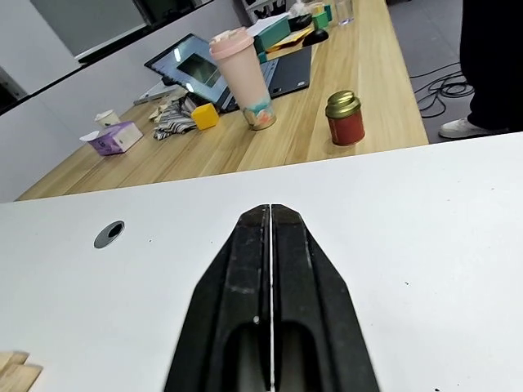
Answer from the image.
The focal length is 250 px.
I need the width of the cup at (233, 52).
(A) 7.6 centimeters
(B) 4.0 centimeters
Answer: (A) 7.6 centimeters
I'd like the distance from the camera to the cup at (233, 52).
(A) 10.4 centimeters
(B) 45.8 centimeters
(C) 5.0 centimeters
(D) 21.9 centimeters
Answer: (B) 45.8 centimeters
